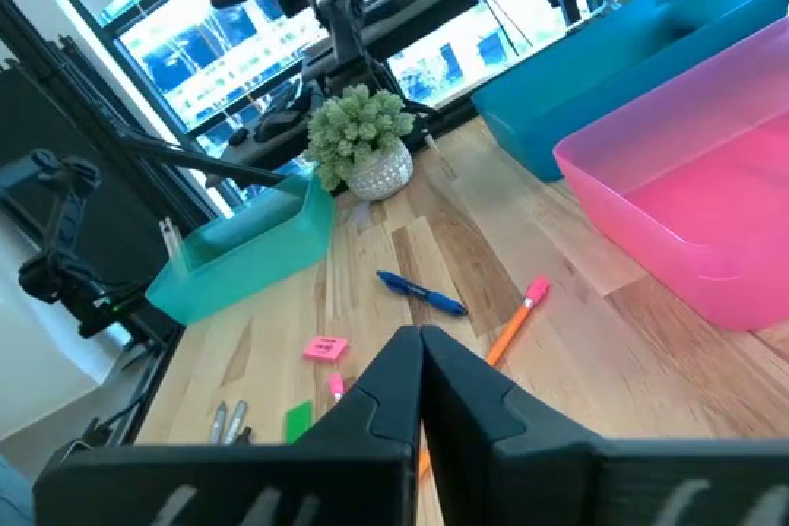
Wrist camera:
- Suppose the green eraser at x=300, y=414 and the pencil at x=536, y=291 switched positions. On which side of the pencil at x=536, y=291 would the green eraser at x=300, y=414 then be, right or left?
- Right.
- If the pencil at x=536, y=291 gets towed away from the middle of the image, which side goes first, right or left?
- Right.
- Cutting away the image from the bottom up, is the green eraser at x=300, y=414 gone before the pencil at x=536, y=291?
- Yes.
- If you slide a card upward over the picture from the bottom, which of the pencil at x=536, y=291 or the green eraser at x=300, y=414 disappears later?
- The pencil.
